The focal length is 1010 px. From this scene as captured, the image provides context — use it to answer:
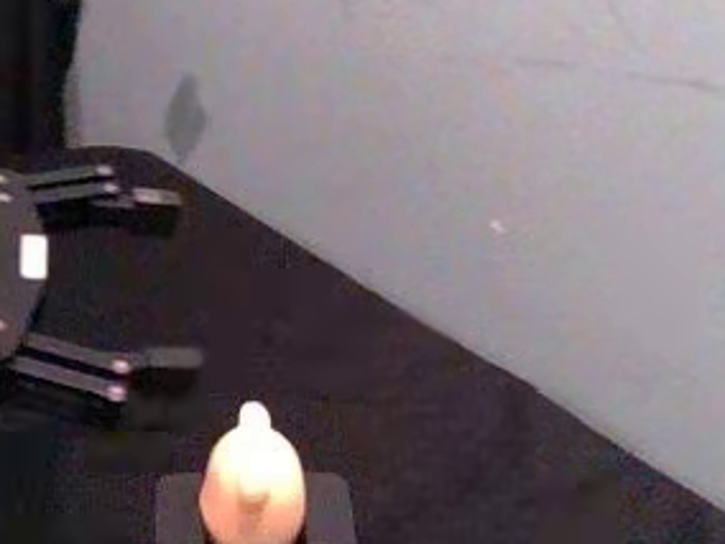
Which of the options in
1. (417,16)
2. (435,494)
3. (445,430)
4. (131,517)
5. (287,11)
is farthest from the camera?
(287,11)

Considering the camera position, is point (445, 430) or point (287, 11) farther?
point (287, 11)

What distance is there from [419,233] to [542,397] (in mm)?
124

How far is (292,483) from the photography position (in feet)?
0.478

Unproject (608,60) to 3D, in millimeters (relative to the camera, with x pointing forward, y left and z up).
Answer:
(481, -112, 99)

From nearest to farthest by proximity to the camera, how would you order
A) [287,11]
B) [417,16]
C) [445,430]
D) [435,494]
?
[435,494]
[445,430]
[417,16]
[287,11]

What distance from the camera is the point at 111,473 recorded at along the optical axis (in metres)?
0.447

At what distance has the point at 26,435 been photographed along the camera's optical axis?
46.4cm

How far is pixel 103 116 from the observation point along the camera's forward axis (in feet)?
3.009

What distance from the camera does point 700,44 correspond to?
0.445m

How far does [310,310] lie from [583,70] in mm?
215

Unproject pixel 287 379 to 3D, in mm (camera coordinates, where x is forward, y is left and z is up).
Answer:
(537, 41, -56)

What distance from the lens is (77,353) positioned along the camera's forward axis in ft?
1.011

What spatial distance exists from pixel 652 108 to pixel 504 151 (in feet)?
0.306

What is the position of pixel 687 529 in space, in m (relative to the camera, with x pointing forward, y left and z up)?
(0.459, -0.134, -0.108)

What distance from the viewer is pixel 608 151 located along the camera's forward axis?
0.493m

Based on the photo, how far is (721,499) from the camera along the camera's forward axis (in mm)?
489

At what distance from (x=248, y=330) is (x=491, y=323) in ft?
0.444

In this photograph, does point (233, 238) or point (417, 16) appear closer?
point (417, 16)

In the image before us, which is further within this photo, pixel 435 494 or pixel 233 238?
pixel 233 238

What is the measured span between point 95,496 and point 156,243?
10.89 inches

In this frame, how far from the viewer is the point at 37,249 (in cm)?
33.2

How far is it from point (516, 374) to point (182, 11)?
15.59 inches
